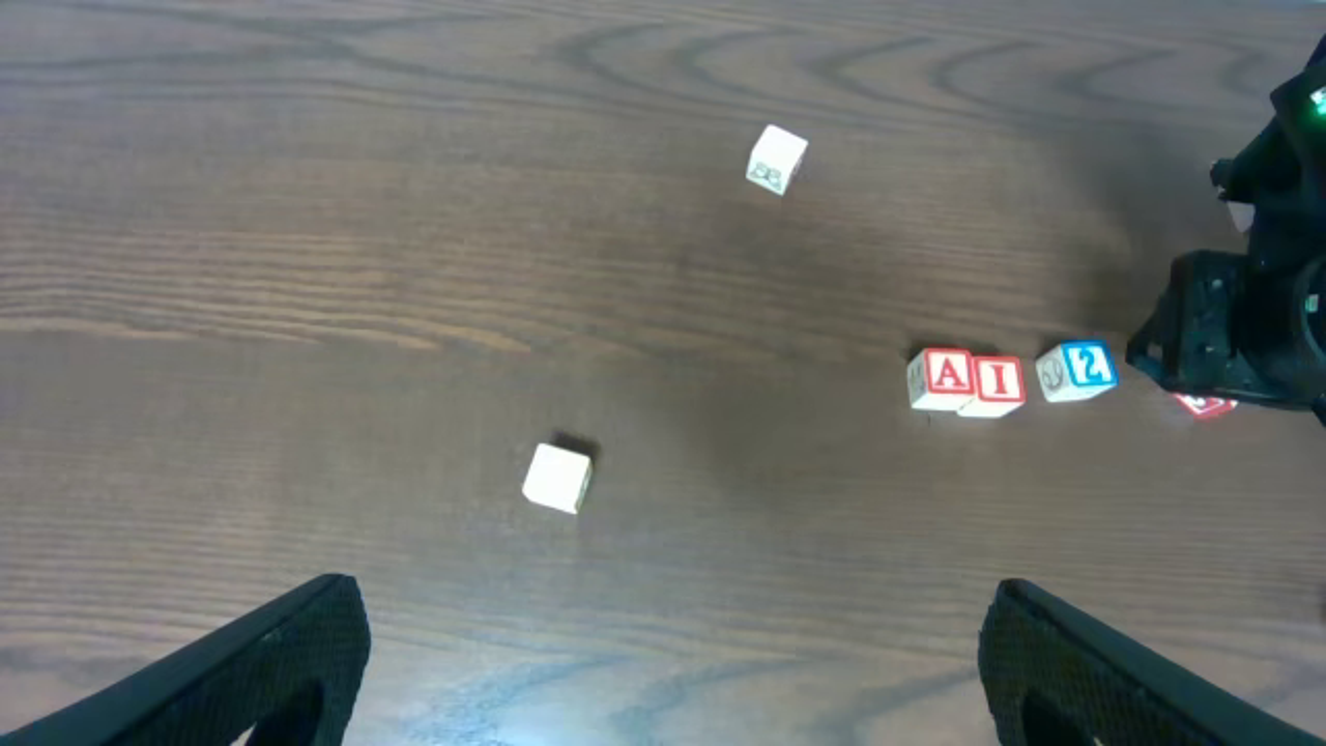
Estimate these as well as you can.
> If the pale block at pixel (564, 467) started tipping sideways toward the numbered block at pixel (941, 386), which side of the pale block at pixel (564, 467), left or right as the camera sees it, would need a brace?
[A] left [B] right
[B]
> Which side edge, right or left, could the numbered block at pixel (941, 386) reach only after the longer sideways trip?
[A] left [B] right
[A]
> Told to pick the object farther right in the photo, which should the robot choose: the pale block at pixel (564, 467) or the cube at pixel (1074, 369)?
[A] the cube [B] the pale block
[A]
